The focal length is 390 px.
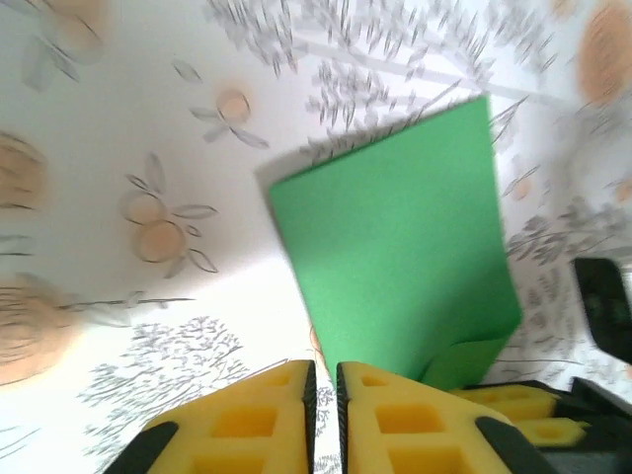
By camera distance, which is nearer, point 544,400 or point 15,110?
point 15,110

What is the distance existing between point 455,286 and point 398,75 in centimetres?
9.0

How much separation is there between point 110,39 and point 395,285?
0.118 meters

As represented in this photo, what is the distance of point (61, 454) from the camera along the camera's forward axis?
0.106 meters

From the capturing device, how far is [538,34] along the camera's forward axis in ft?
0.508

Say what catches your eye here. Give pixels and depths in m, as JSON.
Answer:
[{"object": "paper", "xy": [395, 248], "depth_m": 0.145}]

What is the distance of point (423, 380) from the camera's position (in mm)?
167

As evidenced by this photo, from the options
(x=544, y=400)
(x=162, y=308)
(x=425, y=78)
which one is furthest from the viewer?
(x=544, y=400)

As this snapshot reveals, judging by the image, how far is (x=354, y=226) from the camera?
13.4 centimetres

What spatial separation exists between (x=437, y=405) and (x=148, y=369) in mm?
84

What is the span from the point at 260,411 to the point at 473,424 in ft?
0.121

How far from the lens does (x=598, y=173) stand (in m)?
0.198

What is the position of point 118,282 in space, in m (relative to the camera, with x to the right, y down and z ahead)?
(-0.054, 0.012, 0.103)

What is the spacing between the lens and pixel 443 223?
6.06 inches

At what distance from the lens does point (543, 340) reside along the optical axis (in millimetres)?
210

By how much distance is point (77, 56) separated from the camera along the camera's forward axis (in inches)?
3.46

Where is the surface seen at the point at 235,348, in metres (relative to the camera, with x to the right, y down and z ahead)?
(-0.027, 0.036, 0.124)

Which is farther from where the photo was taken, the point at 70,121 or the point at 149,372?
the point at 149,372
